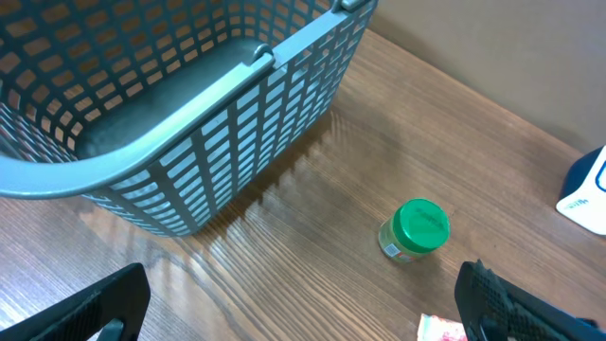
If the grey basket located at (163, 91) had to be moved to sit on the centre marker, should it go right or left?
right

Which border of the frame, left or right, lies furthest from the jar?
left

